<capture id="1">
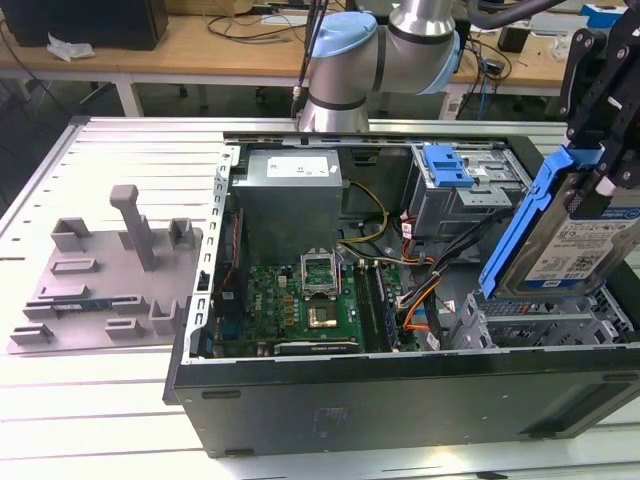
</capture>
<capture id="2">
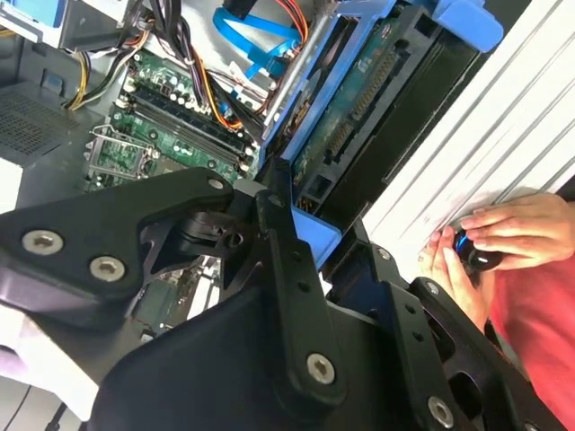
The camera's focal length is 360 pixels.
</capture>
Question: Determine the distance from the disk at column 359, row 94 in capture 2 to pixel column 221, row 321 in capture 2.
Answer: 3.2 inches

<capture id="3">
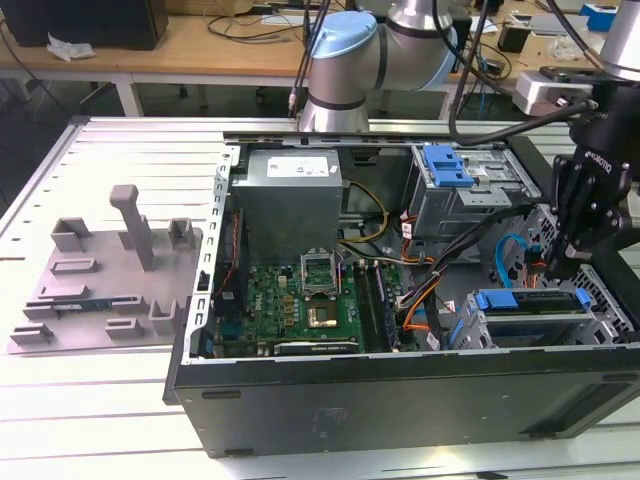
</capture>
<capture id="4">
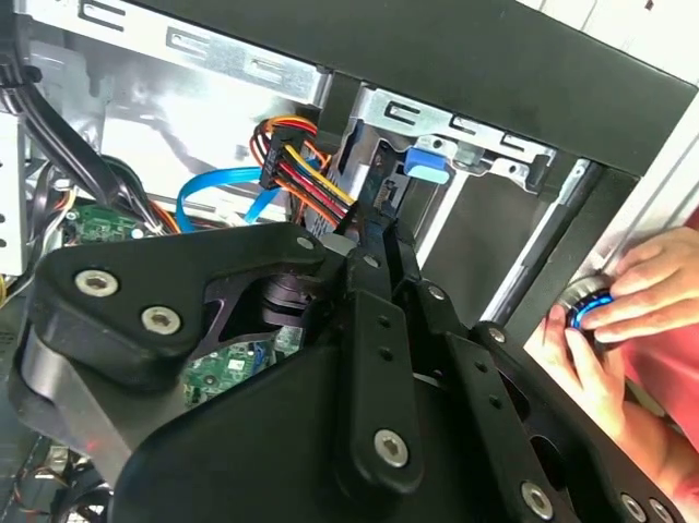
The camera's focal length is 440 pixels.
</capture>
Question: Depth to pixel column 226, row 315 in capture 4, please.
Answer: 3.8 inches

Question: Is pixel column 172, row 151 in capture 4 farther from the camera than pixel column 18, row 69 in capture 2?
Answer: no

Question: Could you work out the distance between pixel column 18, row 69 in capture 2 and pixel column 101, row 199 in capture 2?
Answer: 17.1 inches

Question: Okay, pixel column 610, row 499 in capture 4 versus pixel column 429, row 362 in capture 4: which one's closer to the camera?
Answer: pixel column 610, row 499 in capture 4

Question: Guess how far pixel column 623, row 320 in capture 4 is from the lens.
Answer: 15.9 inches

